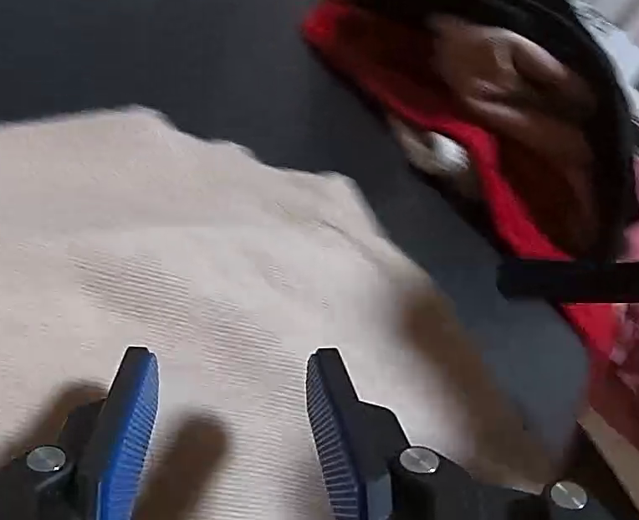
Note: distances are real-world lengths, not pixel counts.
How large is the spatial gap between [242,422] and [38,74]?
0.236 metres

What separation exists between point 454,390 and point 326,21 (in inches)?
16.86

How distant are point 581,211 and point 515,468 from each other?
12.10 inches

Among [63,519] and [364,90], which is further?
[364,90]

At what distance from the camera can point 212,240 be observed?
216mm

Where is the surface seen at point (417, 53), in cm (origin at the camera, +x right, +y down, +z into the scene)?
(10.3, -20.1, 47.6)

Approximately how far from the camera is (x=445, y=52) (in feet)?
1.472

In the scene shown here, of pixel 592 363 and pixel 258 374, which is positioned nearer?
pixel 258 374

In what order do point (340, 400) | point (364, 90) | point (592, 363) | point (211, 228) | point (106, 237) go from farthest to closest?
point (364, 90)
point (592, 363)
point (211, 228)
point (106, 237)
point (340, 400)

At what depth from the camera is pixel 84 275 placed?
174mm

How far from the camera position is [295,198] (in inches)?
10.61

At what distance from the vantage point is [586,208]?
1.494 feet

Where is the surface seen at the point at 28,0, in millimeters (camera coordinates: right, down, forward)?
(-212, -194, 304)

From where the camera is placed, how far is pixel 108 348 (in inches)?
6.47

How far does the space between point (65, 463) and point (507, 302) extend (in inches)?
13.61

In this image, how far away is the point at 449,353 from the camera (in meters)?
0.258

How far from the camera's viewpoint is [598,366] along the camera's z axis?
0.390 meters

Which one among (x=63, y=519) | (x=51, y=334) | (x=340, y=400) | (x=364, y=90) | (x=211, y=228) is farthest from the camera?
(x=364, y=90)

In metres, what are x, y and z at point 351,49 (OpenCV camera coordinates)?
(0.038, -0.212, 0.496)

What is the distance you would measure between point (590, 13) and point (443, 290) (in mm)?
2862

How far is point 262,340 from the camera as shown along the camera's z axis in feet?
0.652

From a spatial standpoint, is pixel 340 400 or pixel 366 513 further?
pixel 340 400

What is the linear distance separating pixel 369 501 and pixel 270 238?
169mm
